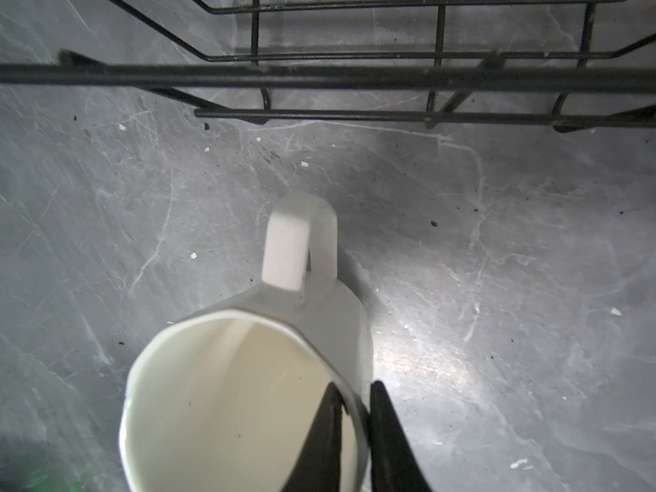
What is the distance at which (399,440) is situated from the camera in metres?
0.07

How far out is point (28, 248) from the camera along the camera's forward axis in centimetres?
24.7

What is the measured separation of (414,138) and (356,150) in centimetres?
3.8

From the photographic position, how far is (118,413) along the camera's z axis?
244 mm

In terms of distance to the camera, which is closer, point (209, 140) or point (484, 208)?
point (484, 208)

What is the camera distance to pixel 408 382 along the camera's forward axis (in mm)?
190

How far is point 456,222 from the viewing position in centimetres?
17.3

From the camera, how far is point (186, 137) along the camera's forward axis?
207 mm

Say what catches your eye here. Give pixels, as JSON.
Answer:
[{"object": "pale faceted mug", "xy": [239, 396]}]

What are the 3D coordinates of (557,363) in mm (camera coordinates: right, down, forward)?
(149, 72, 168)

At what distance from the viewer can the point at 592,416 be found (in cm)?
16.7

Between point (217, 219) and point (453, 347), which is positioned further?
point (217, 219)

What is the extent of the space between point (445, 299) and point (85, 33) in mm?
315

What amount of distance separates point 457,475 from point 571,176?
0.663 feet

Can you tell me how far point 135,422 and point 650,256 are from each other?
0.886 feet

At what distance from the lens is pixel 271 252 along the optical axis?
0.10 metres

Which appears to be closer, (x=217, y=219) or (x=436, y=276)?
(x=436, y=276)

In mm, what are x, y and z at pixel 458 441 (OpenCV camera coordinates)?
(91, 126, 187)
